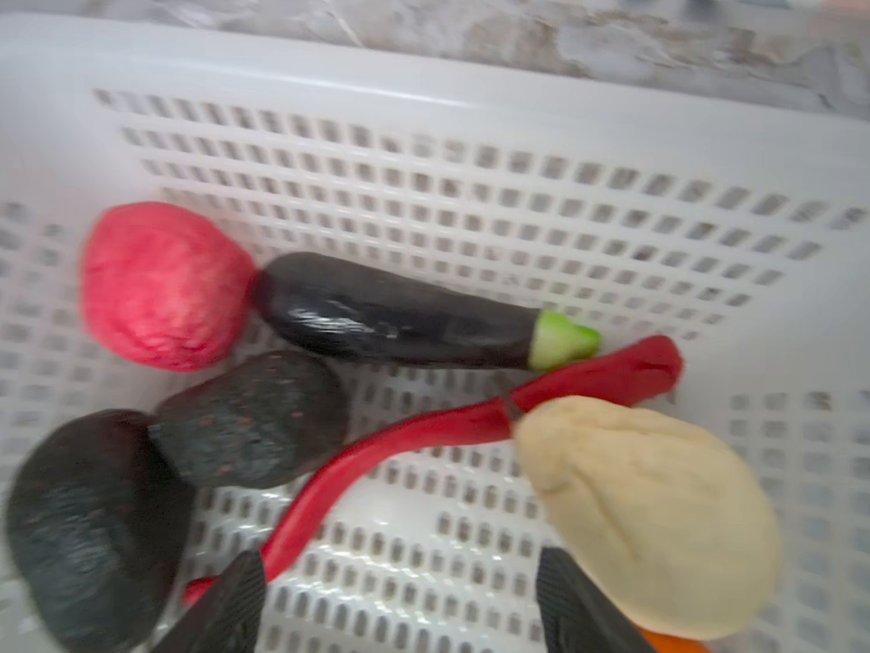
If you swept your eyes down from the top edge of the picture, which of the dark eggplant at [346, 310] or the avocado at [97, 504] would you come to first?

the dark eggplant

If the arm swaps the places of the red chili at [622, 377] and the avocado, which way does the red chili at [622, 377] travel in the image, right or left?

left

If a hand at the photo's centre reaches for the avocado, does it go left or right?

left

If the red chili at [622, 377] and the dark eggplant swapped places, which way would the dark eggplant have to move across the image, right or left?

right

